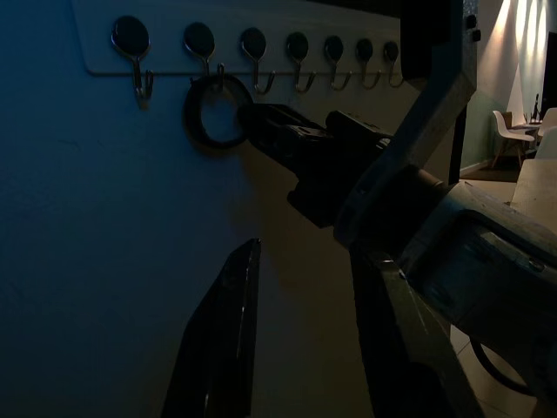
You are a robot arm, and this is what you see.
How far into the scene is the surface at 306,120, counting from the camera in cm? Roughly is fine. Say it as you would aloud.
twenty-one centimetres
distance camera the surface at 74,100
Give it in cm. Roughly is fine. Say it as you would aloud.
seventeen centimetres
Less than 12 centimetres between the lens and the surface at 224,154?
nope
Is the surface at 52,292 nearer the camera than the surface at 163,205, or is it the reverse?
the surface at 52,292
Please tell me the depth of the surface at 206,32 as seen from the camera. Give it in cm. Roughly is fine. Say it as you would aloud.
twenty-one centimetres
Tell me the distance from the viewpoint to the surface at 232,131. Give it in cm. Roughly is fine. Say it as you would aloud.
twenty-three centimetres
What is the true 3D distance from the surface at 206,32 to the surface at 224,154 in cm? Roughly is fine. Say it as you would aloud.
seven centimetres
